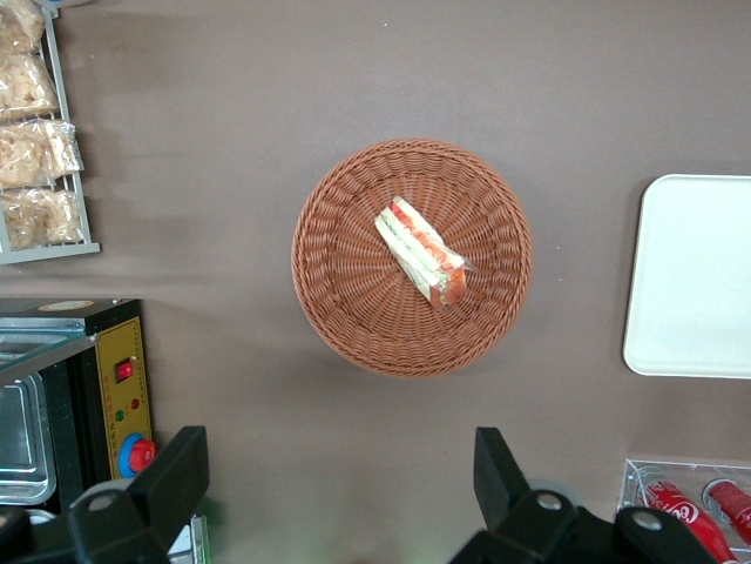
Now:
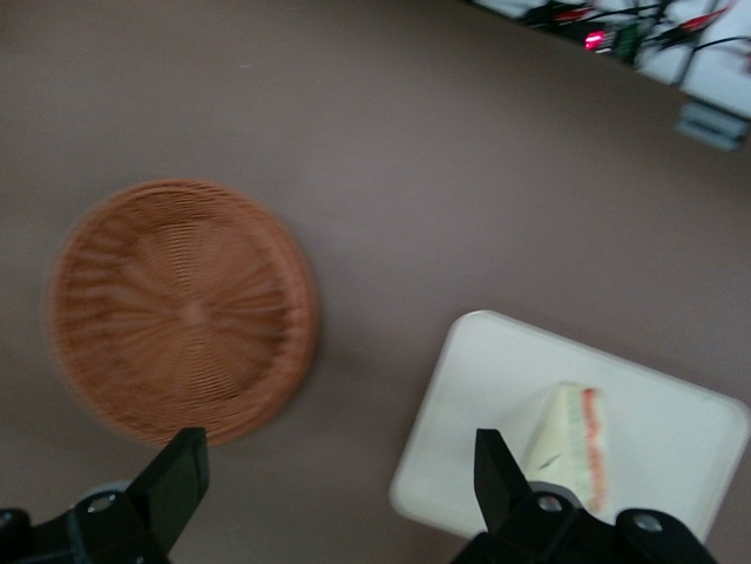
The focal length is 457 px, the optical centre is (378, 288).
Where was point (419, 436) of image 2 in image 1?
[640, 301]
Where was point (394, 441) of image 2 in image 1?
[618, 311]
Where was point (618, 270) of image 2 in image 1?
out of view
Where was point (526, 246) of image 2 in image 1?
[697, 97]
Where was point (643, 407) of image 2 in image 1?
out of view
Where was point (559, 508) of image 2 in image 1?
on the gripper
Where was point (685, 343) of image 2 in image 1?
out of view
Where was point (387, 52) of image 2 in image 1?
out of view
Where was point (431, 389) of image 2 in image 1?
[640, 257]
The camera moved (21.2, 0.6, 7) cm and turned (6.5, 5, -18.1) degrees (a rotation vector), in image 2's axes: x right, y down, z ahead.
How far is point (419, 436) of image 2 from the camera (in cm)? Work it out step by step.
Same point in image 1: (640, 301)
Lens distortion: small
Corrected for the turn = (640, 301) rotated by (-6.5, -5, 18.1) degrees = (570, 424)
Parallax in x = 570 - 419 = 151 px
Pixels from centre = 570 - 378 = 192 px
Depth = (focal length × move right - pixels from centre × move ahead) / parallax = (457 × 21.2 - 192 × 7) / 151 = (9688.4 - 1344) / 151 = 8344.4 / 151 = 55.3 cm
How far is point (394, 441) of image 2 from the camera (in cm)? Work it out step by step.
Same point in image 1: (618, 311)
Lens distortion: small
Corrected for the turn = (618, 311) rotated by (-6.5, -5, 18.1) degrees = (548, 427)
Parallax in x = 548 - 394 = 154 px
Pixels from centre = 548 - 378 = 170 px
Depth = (focal length × move right - pixels from centre × move ahead) / parallax = (457 × 21.2 - 170 × 7) / 154 = (9688.4 - 1190) / 154 = 8498.4 / 154 = 55.2 cm
